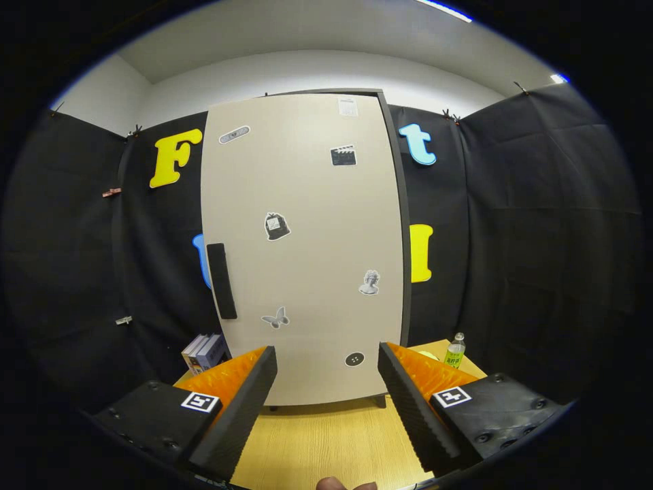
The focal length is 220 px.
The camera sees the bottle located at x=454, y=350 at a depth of 21 inches.
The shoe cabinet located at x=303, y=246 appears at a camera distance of 13 inches.
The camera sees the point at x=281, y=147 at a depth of 13 inches.
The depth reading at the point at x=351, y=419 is 16 inches.
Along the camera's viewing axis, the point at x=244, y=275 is 13 inches out.
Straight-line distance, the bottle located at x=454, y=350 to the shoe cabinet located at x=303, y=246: 23 inches.
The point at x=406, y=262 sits 14 inches from the camera.
